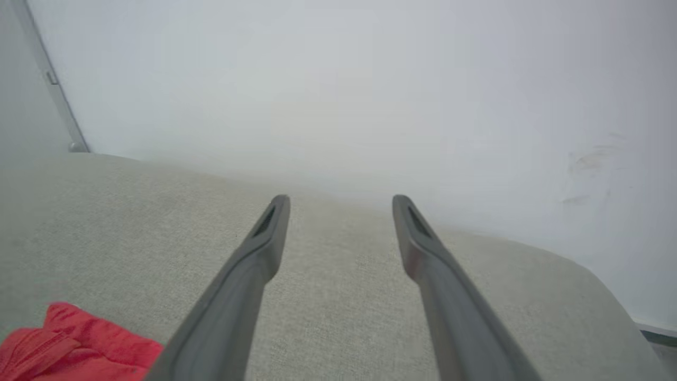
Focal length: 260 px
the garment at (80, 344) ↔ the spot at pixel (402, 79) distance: 56.5 cm
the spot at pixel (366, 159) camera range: 60.2 cm
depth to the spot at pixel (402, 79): 50.1 cm
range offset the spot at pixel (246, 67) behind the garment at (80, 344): 37.0 cm
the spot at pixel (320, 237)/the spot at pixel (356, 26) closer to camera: the spot at pixel (320, 237)
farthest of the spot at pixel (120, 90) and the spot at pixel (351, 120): the spot at pixel (120, 90)
